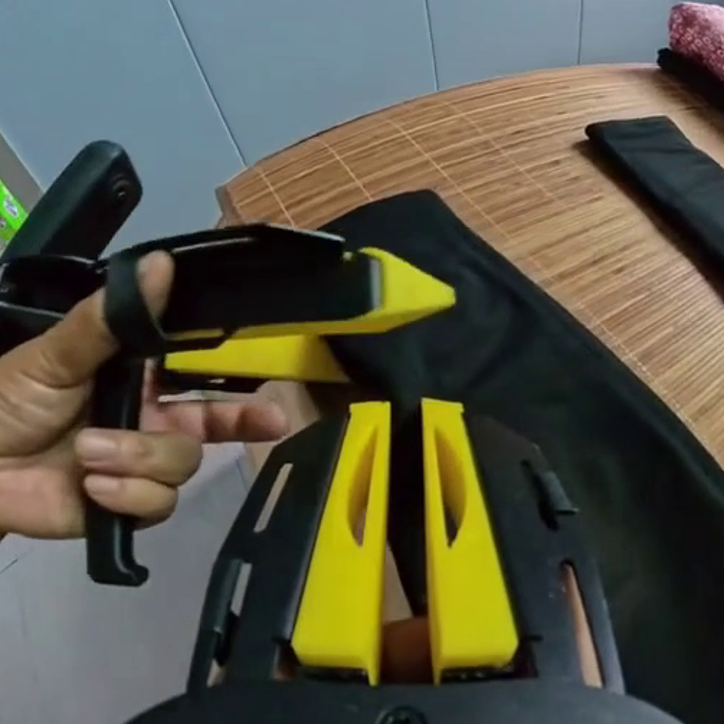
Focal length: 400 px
Is the spot at pixel x=530, y=570 nearer than 4 cm to the camera or not?
[a] No [b] Yes
[a] No
How distant is the spot at pixel x=327, y=213 from the spot at pixel x=518, y=690?
[a] 10.2 cm [b] 40.0 cm [c] 5.1 cm [d] 20.2 cm
[b] 40.0 cm
If I'm looking through this camera, how far away is the spot at pixel x=455, y=598?
[a] 6.0 cm [b] 27.9 cm [c] 13.0 cm [d] 2.8 cm
[a] 6.0 cm
Which has more distance from the camera: the spot at pixel x=518, y=690 or the spot at pixel x=458, y=583?
[a] the spot at pixel x=458, y=583 [b] the spot at pixel x=518, y=690
[a] the spot at pixel x=458, y=583
Which is nearest the camera out of the spot at pixel x=315, y=554 and the spot at pixel x=327, y=213?
[a] the spot at pixel x=327, y=213 [b] the spot at pixel x=315, y=554
[b] the spot at pixel x=315, y=554
Compute the depth of the spot at pixel x=279, y=547 in camera coordinates.
[a] 7.3 cm [b] 11.0 cm [c] 16.7 cm [d] 4.8 cm
[a] 7.3 cm
What distance separates the spot at pixel x=455, y=598 from the spot at pixel x=279, y=547?
[a] 3.5 cm [b] 2.4 cm
[a] 3.5 cm
Based on this photo, what's the distance between the spot at pixel x=315, y=554 and the spot at pixel x=458, y=583?
[a] 11.7 cm [b] 5.7 cm [c] 2.8 cm
[c] 2.8 cm
